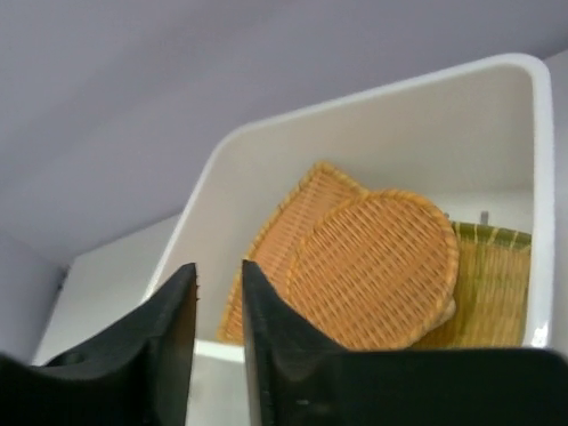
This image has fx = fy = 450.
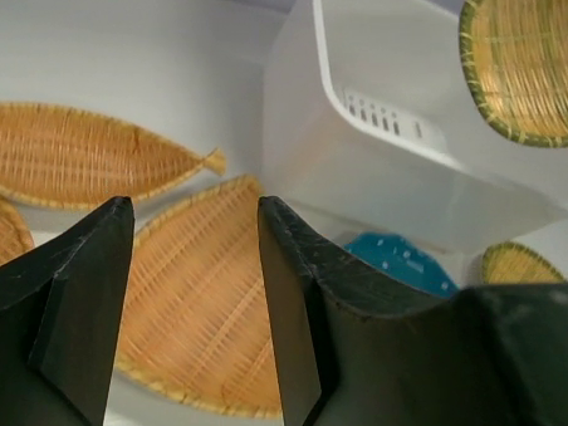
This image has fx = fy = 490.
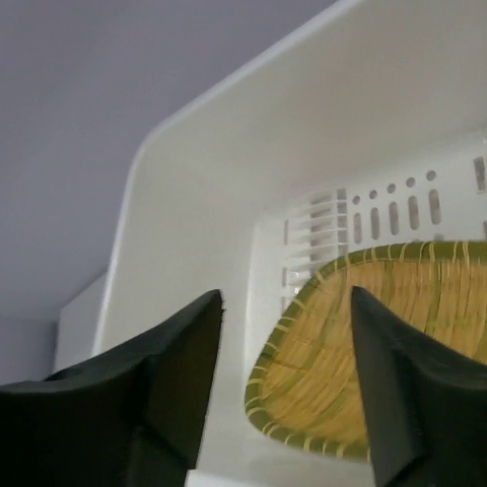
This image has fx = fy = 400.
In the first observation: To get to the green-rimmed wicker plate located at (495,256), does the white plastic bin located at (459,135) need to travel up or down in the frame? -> down
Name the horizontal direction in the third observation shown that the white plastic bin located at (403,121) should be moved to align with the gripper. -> left
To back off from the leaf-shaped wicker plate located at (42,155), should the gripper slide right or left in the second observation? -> right
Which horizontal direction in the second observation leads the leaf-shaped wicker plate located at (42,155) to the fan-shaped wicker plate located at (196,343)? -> right
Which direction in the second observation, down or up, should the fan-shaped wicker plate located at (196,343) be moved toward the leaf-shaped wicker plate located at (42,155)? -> up
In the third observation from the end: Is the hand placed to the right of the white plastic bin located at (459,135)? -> nope
